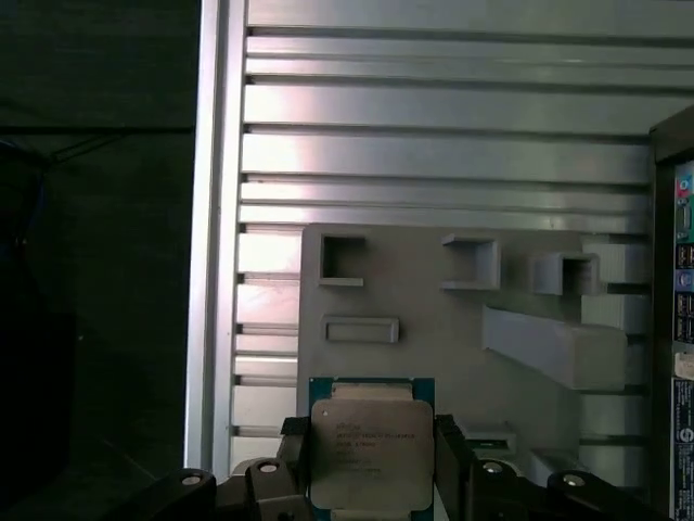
- Which is nearer to us in this shot, the grey plastic fixture at (x=434, y=315) or the spot at pixel (x=156, y=130)?
= grey plastic fixture at (x=434, y=315)
- Which is nearer to us in this shot, the cpu at (x=371, y=445) or the spot at pixel (x=529, y=122)?
= cpu at (x=371, y=445)
- Which is nearer to us in this shot, the spot at pixel (x=434, y=220) or the spot at pixel (x=255, y=488)?
= spot at pixel (x=255, y=488)
- Which is nearer to us in this shot, the spot at pixel (x=25, y=296) or the spot at pixel (x=498, y=378)?
= spot at pixel (x=498, y=378)
- Estimate how far from the lens the spot at pixel (x=346, y=87) is. In centimetres, please. Just the number.
= 34.5
